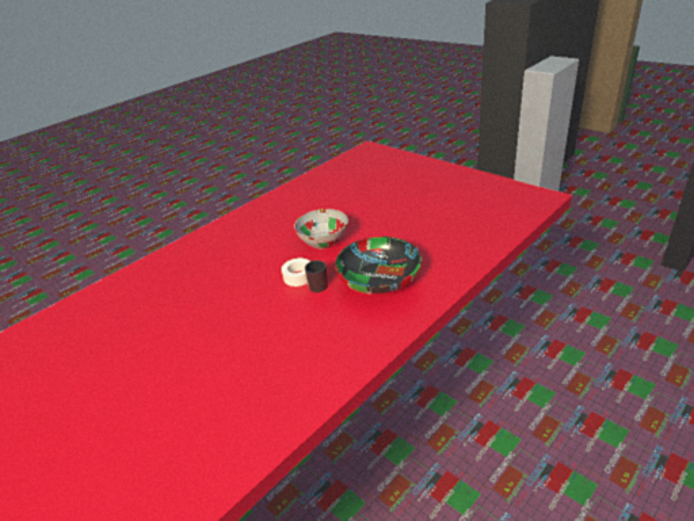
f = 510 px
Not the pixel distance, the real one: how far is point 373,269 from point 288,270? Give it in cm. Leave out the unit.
13.9
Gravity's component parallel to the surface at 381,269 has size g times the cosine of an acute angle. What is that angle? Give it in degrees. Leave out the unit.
89
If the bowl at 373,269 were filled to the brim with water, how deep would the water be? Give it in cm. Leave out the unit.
3.1
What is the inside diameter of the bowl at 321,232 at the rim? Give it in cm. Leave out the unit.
9.1
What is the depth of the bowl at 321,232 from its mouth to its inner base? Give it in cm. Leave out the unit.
3.5
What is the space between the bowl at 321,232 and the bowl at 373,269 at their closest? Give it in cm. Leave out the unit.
3.9
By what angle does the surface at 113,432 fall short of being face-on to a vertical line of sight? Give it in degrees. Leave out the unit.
0
